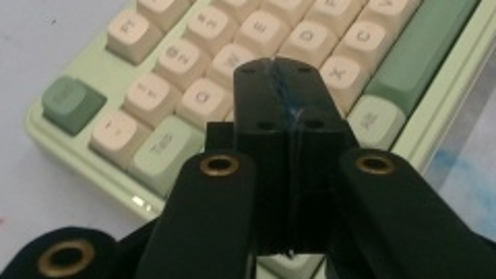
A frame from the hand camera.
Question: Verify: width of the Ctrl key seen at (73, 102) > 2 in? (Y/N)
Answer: N

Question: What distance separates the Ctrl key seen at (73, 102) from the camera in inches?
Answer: 6.7 in

